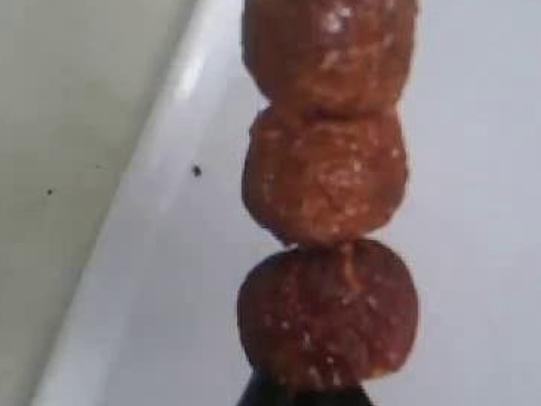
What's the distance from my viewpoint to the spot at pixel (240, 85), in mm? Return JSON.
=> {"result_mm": 235}
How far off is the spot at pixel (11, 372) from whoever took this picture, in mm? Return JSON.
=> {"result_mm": 267}
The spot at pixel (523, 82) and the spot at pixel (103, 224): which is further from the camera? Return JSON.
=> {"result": "spot at pixel (103, 224)"}
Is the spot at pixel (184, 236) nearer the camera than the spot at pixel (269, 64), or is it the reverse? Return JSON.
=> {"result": "spot at pixel (269, 64)"}
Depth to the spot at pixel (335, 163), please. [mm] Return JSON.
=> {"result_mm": 98}
